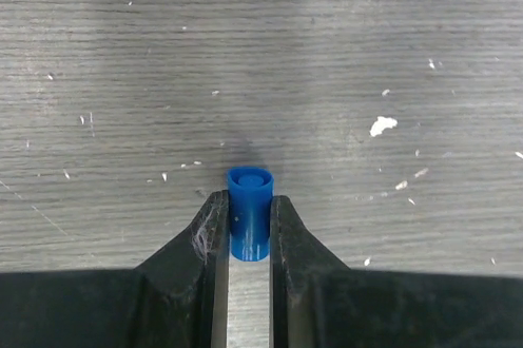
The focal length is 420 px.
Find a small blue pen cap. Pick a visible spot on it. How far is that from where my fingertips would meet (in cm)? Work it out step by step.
Where the fingertips would meet: at (243, 201), depth ≈ 14.9 cm
Small blue pen cap: at (250, 208), depth ≈ 13.4 cm
Ahead = object depth - fingertip depth = 13.4 - 14.9 = -1.5 cm
Right of the fingertips ≈ 0.3 cm
Down from the fingertips ≈ 0.1 cm
Distance = sqrt(ahead^2 + right^2 + down^2) = sqrt((-1.5)^2 + 0.3^2 + 0.1^2) = 1.5 cm
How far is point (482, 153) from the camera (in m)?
0.163
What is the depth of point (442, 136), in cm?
15.8
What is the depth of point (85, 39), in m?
0.130
